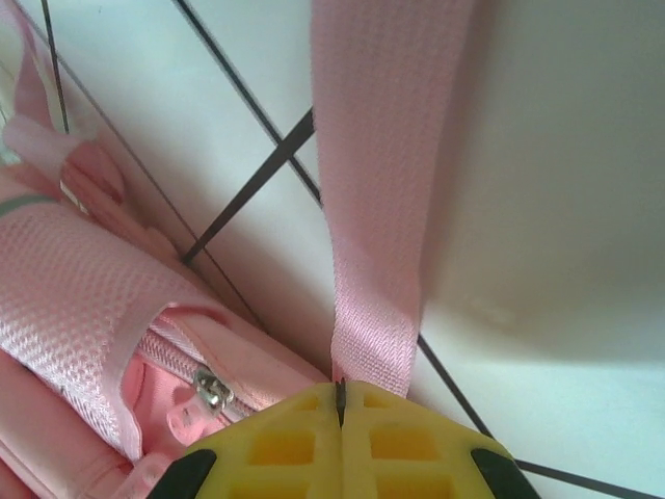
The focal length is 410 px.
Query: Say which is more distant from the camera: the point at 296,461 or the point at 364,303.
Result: the point at 364,303
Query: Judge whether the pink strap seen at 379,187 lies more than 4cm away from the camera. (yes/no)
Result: yes
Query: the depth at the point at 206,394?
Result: about 12.8cm
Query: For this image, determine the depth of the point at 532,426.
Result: about 9.2cm
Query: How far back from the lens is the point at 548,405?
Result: about 8.5cm
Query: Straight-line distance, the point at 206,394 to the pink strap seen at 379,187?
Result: about 8.9cm
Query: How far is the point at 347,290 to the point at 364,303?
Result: about 0.5cm
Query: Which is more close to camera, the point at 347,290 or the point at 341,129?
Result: the point at 341,129
